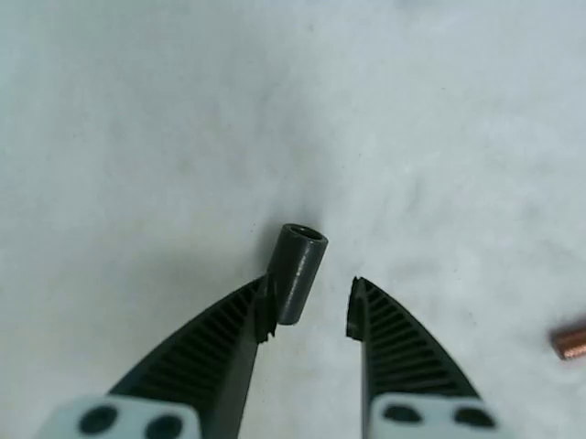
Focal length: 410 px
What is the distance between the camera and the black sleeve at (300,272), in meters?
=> 0.145 meters
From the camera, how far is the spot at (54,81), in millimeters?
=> 154 millimeters
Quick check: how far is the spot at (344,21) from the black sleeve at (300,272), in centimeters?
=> 8.6 centimeters
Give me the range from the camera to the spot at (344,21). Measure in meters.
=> 0.139 meters
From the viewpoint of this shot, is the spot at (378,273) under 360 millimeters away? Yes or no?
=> Yes
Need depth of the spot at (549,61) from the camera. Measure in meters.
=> 0.134 meters
